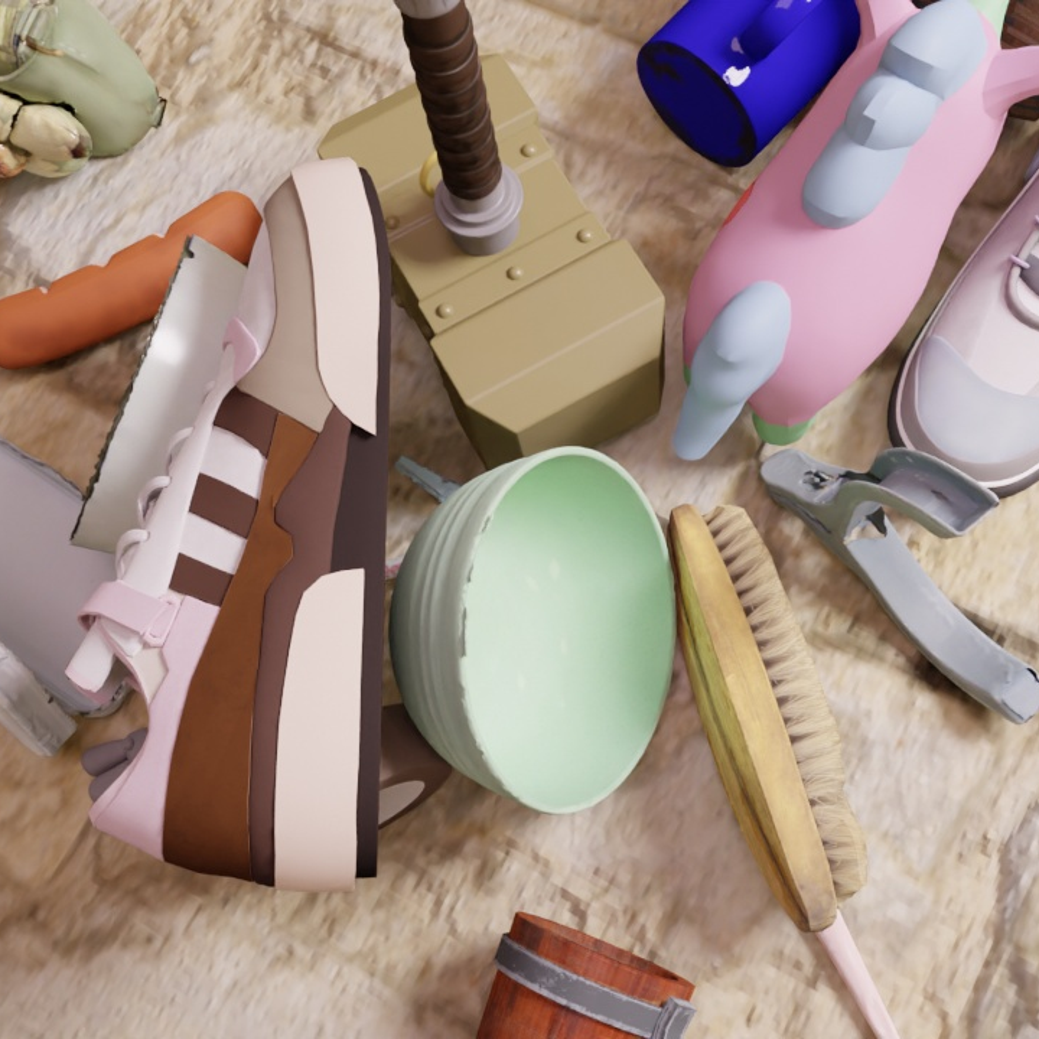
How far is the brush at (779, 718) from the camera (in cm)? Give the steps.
Opposite edges: (691, 505), (831, 926)
Actual span across the line of sight ~ 19.3 cm
Span in pixels = sqrt((831 - 691)**2 + (926 - 505)**2) = 444 px
Focal length ~ 1320 px
Distance from the camera = focal length * actual span / span in pixels = 1320 * 19.3 / 444 = 57.4 cm
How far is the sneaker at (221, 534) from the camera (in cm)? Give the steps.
Opposite edges: (294, 168), (290, 890)
Actual span across the line of sight ~ 28.2 cm
Span in pixels = sqrt((294 - 290)**2 + (890 - 168)**2) = 722 px
Distance from the camera = focal length * actual span / span in pixels = 1320 * 28.2 / 722 = 51.6 cm
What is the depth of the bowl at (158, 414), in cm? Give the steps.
Opposite edges: (222, 253), (102, 553)
Actual span across the line of sight ~ 15.2 cm
Span in pixels = sqrt((222 - 102)**2 + (553 - 253)**2) = 323 px
Distance from the camera = focal length * actual span / span in pixels = 1320 * 15.2 / 323 = 62.1 cm
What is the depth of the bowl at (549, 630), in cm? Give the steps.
Opposite edges: (547, 450), (545, 813)
Actual span across the line of sight ~ 15.5 cm
Span in pixels = sqrt((547 - 545)**2 + (813 - 450)**2) = 363 px
Distance from the camera = focal length * actual span / span in pixels = 1320 * 15.5 / 363 = 56.4 cm
